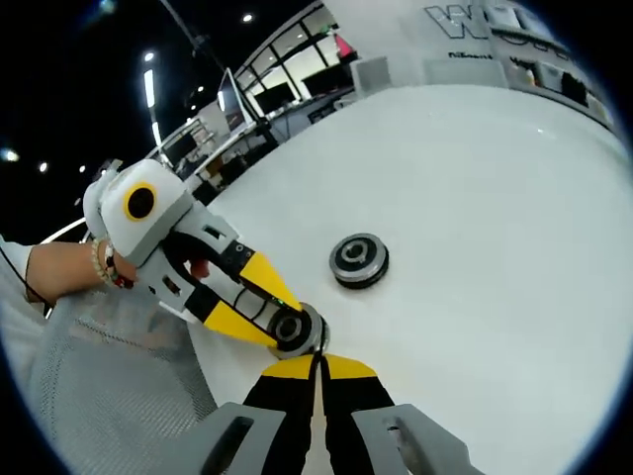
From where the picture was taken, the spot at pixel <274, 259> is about 8.4 inches away.
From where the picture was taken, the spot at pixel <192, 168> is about 121.4 inches away.
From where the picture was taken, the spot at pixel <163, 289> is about 4.6 inches away.
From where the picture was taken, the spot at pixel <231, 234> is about 5.6 inches away.
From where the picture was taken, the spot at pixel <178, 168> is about 117.3 inches away.
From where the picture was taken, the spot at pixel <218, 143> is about 156.7 inches away.
